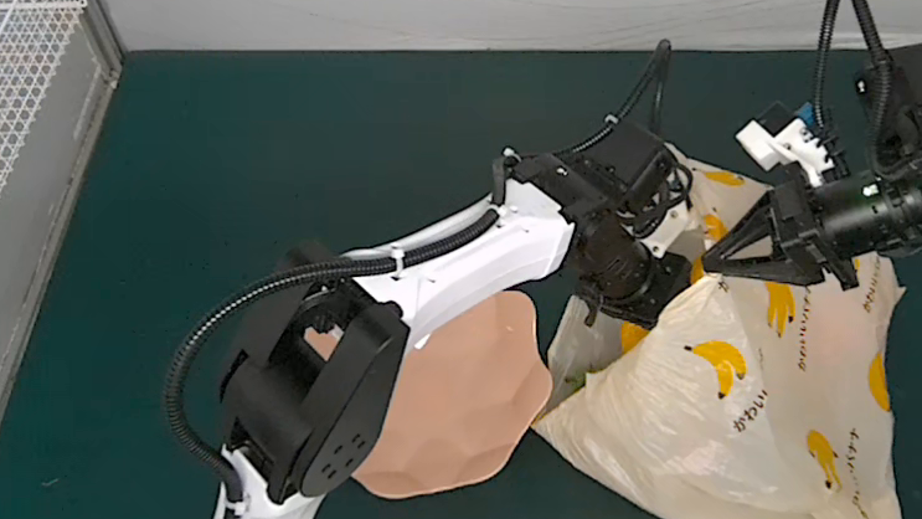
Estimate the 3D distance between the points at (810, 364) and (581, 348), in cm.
23.2
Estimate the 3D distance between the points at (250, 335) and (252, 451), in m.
0.080
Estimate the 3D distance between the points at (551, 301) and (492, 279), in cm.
33.1
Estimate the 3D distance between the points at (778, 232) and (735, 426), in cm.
17.5
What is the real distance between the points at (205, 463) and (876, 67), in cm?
51.8
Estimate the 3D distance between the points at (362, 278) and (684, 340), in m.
0.297
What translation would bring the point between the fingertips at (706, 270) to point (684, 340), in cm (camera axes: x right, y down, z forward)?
-1.8, 5.6, -0.2
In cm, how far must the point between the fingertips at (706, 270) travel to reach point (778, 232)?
9.1
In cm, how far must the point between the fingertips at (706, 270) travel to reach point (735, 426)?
12.4
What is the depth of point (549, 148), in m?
0.738
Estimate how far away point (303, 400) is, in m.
0.531
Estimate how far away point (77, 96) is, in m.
1.215
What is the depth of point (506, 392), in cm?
89.9
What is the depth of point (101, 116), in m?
1.210
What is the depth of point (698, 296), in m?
0.708
